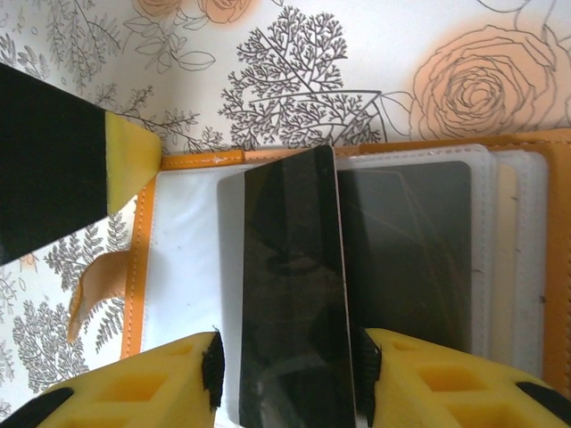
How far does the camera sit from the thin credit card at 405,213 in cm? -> Somewhere near 9.2 cm.
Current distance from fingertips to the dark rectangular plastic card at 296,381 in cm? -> The fingertips are 1.3 cm from the dark rectangular plastic card at 296,381.
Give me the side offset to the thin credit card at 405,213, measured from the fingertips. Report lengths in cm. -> About 3.0 cm right, I think.
